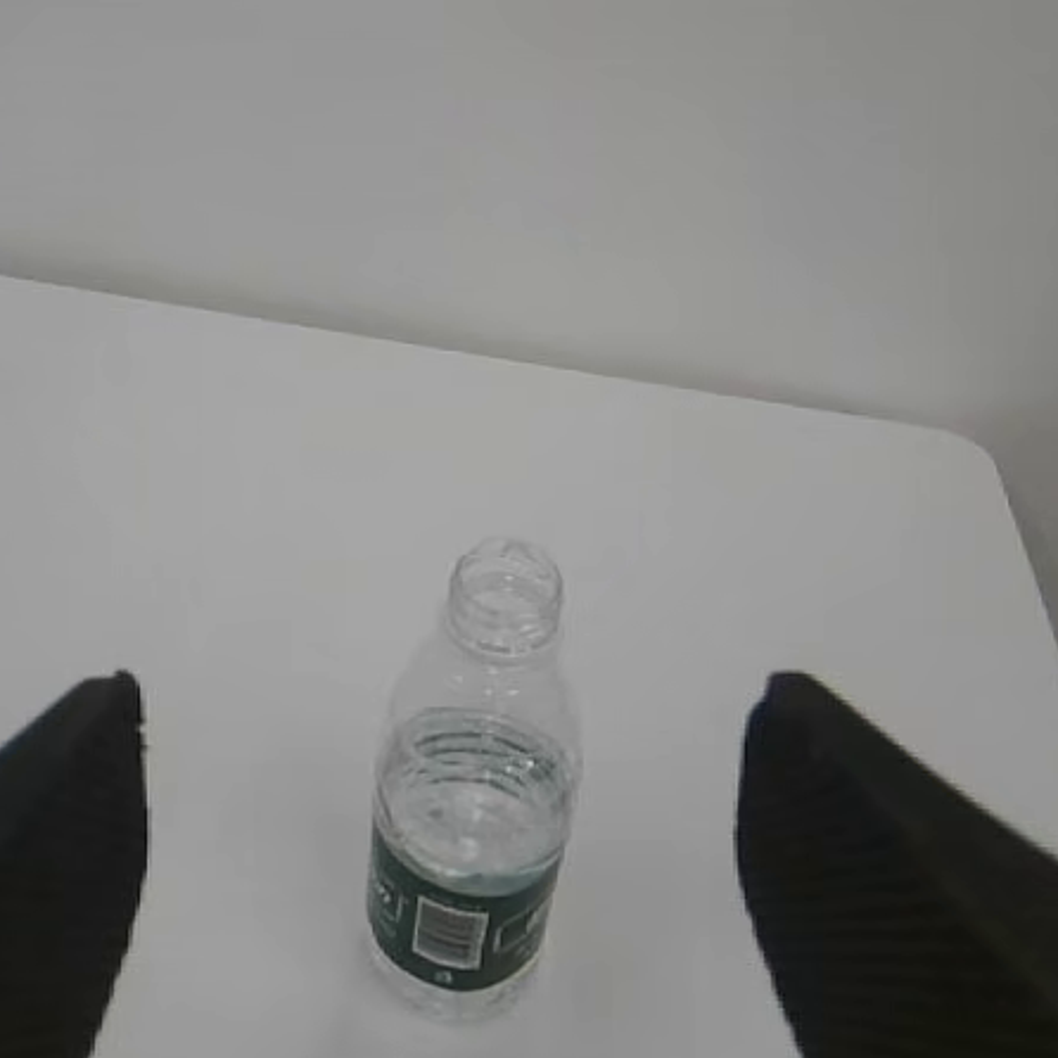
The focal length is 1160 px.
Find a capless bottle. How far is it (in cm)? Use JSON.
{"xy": [473, 814], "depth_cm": 32.1}
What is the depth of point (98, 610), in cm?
51.6
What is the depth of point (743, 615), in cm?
54.6
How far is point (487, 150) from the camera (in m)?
0.65
